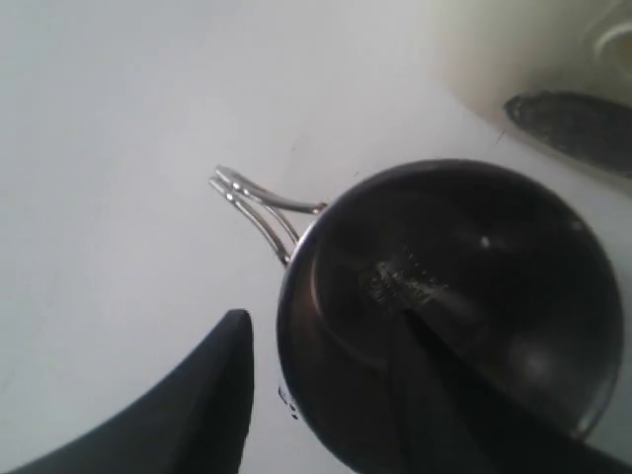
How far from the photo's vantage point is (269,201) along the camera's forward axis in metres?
0.20

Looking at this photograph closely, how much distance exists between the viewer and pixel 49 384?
0.654 feet

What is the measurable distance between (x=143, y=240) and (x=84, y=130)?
0.05 m

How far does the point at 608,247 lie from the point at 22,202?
0.24 m

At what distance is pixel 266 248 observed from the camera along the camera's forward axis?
20.4cm

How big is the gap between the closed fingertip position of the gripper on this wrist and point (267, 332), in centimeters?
8.6

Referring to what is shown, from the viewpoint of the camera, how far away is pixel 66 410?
0.652 feet

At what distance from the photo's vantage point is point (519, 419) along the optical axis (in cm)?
7.3

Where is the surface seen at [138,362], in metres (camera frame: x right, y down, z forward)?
(-0.072, 0.060, 0.200)

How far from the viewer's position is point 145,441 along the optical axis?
0.07 meters

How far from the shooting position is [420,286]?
0.19m

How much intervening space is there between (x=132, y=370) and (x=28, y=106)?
12.0cm

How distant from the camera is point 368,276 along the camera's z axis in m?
0.19

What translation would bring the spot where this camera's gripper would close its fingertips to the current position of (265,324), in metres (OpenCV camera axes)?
(-0.022, 0.013, 0.082)

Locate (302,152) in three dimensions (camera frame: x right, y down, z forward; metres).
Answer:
(-0.005, -0.027, 0.207)

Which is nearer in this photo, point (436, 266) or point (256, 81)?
point (436, 266)

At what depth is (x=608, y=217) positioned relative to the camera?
0.21 metres

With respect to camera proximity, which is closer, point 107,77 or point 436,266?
point 436,266

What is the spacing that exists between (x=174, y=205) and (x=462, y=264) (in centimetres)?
11.9

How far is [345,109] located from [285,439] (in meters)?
0.14

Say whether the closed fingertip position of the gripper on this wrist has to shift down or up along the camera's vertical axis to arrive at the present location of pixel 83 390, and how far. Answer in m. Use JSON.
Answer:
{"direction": "down", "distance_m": 0.039}

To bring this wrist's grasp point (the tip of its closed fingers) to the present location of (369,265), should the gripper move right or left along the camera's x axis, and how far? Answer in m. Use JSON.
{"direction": "right", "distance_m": 0.020}

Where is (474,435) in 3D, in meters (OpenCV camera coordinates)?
(0.022, 0.030, 0.068)

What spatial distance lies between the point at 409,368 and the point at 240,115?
142 mm
